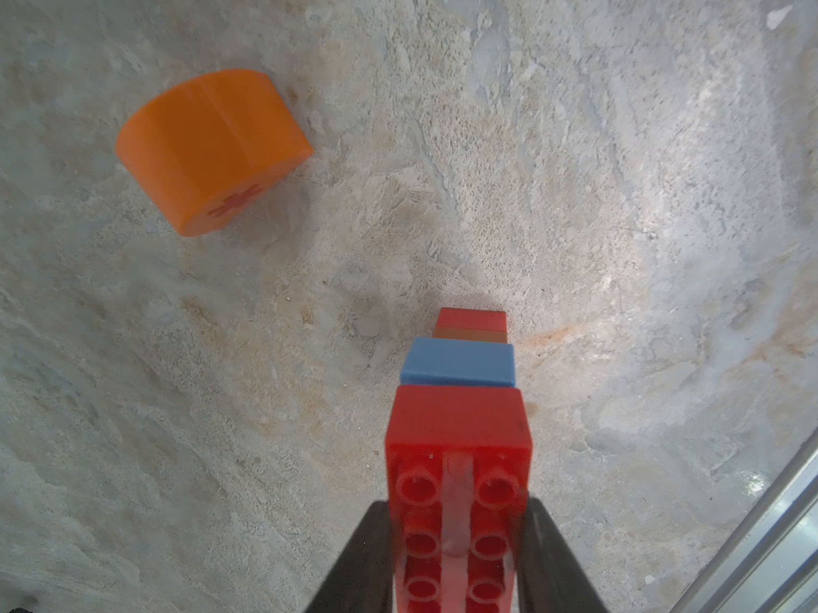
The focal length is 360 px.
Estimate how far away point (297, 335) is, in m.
0.179
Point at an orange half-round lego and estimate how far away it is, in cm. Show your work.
Pixel: (215, 140)
Opposite edges: (147, 194), (276, 91)
Apparent span = sqrt((276 - 147)^2 + (194 - 91)^2) = 165 px
Physical span ≈ 5.5 cm
Depth = focal length * physical span / apparent span = 360 * 5.5 / 165 = 12.0 cm
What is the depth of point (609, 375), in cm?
17.3
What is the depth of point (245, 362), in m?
0.189
